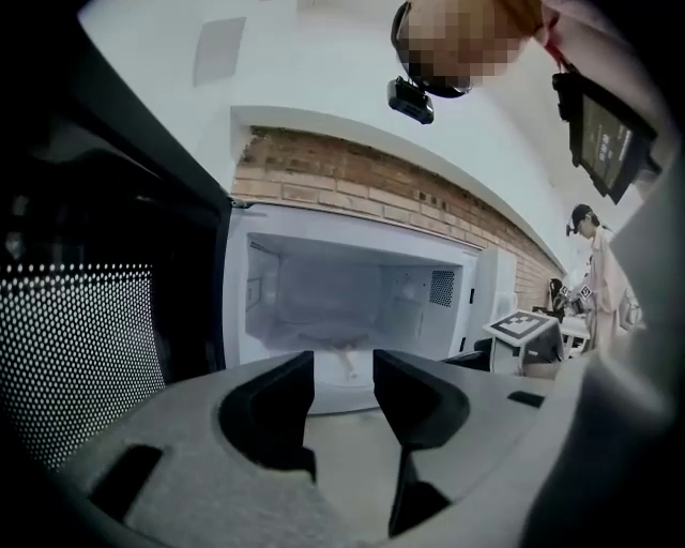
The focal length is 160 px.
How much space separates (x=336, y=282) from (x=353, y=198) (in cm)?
31.4

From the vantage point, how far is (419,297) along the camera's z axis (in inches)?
11.51

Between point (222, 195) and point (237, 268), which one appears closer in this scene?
point (222, 195)

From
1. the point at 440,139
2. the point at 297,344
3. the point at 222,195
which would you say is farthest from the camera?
the point at 440,139

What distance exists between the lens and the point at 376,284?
1.503 feet

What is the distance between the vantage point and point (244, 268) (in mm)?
144

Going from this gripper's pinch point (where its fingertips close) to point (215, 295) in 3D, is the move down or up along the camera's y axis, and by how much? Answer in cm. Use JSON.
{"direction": "up", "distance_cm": 3.4}

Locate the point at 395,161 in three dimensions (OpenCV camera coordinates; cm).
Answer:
(22.1, -46.7, 58.4)

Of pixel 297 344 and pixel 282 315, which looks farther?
pixel 282 315

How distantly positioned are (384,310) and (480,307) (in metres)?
0.238

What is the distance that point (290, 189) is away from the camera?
1.601 ft

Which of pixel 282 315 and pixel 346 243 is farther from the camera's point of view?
pixel 282 315

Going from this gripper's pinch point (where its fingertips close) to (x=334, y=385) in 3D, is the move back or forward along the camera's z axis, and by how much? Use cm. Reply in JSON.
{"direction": "forward", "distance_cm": 7.5}

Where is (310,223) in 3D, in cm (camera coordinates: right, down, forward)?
(-3.1, -4.7, 15.0)

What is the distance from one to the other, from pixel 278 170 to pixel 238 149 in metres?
0.170

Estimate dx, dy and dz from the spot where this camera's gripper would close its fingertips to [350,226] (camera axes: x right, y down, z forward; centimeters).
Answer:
(0.0, -9.9, 4.9)

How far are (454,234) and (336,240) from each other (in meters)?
0.758

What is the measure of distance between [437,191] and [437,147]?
22.7 cm

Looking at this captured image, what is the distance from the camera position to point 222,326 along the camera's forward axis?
0.121 metres

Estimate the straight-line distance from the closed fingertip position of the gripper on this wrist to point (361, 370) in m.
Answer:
0.153

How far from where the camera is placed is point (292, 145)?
1.578 feet

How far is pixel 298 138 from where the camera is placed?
1.587 feet

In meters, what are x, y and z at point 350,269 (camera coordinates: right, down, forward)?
(0.021, -0.007, 0.443)

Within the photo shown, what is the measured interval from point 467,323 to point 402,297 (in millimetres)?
147

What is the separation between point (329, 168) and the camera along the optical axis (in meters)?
0.518

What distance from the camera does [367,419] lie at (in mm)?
173

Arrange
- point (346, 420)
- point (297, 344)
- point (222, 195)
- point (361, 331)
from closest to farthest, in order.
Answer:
point (222, 195)
point (346, 420)
point (297, 344)
point (361, 331)
